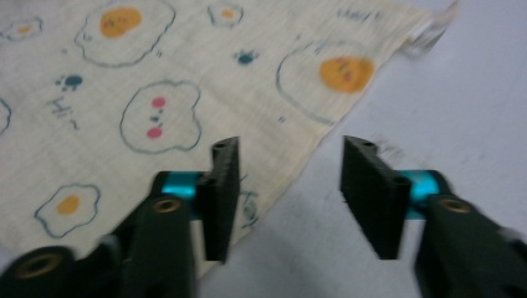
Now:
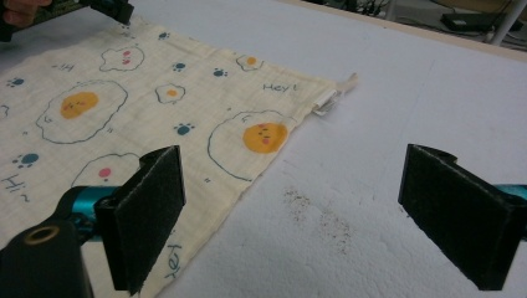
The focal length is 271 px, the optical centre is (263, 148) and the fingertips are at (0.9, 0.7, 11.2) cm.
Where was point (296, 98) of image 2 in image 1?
[381, 28]
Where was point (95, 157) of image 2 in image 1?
[145, 83]
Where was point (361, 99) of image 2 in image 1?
[462, 35]
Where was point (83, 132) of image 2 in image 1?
[129, 54]
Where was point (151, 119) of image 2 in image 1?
[206, 44]
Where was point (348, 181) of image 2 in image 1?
[449, 134]
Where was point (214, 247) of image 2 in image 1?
[293, 198]
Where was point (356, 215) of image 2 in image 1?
[460, 174]
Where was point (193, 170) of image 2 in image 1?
[263, 106]
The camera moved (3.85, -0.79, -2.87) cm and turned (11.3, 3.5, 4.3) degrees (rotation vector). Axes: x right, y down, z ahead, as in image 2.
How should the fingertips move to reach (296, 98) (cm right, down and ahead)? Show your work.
In image 1: (381, 28)
Lens distortion: small
Without the rotation = (381, 28) rotated by (-11.3, -3.5, -4.3) degrees = (348, 82)
Parallax in x = 348 - 296 = 52 px
Pixels from centre = 348 - 263 = 85 px
Depth = (focal length · move right - pixels from centre · move ahead) / parallax = (271 · 3.85 - 85 · (-2.87)) / 52 = (1043.35 - (-243.95)) / 52 = 1287.3 / 52 = 24.8 cm
Right of the camera = (x - centre x) · depth / focal length = (296 - 263) · 24.8 / 271 = 3.0 cm
Down from the camera = (y - centre y) · depth / focal length = (98 - 148) · 24.8 / 271 = -4.6 cm
Offset = (right, down, depth) - fingertips = (3.0, -4.6, 24.8) - (0.9, 0.7, 11.2) = (2.1, -5.3, 13.6) cm
Between the fingers? no
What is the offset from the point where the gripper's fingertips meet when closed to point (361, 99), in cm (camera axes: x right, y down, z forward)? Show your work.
In image 1: (462, 35)
Lens distortion: small
Without the rotation = (462, 35) rotated by (-11.3, -3.5, -4.3) degrees = (420, 84)
Parallax in x = 420 - 361 = 59 px
Pixels from centre = 420 - 263 = 157 px
Depth = (focal length · move right - pixels from centre · move ahead) / parallax = (271 · 3.85 - 157 · (-2.87)) / 59 = (1043.35 - (-450.59)) / 59 = 1493.94 / 59 = 25.3 cm
Right of the camera = (x - centre x) · depth / focal length = (361 - 263) · 25.3 / 271 = 9.1 cm
Down from the camera = (y - centre y) · depth / focal length = (99 - 148) · 25.3 / 271 = -4.6 cm
Offset = (right, down, depth) - fingertips = (9.1, -4.6, 25.3) - (0.9, 0.7, 11.2) = (8.2, -5.3, 14.1) cm
Between the fingers? no
